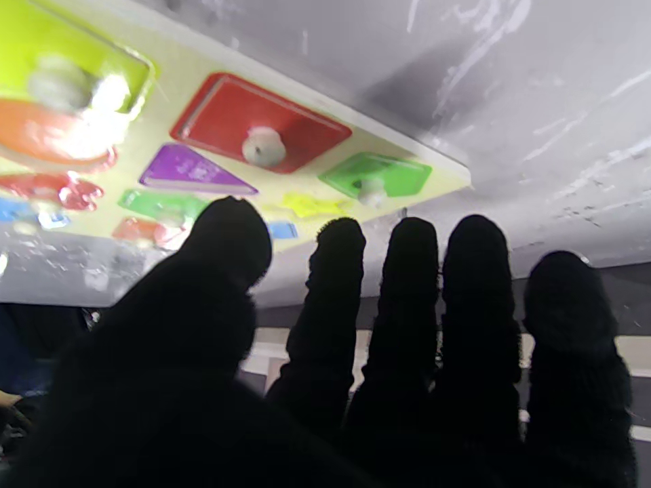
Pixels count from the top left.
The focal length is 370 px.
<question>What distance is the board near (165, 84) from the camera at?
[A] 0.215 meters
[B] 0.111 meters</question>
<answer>B</answer>
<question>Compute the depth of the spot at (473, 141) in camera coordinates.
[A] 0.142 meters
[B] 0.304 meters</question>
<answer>A</answer>
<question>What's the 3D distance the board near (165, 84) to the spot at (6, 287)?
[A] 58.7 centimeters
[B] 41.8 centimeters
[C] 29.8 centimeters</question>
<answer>A</answer>
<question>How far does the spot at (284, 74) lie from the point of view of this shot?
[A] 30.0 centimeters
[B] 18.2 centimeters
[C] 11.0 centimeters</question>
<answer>C</answer>
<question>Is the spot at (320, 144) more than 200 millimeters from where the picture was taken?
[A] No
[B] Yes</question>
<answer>A</answer>
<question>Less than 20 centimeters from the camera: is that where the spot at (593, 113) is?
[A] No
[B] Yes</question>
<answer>B</answer>
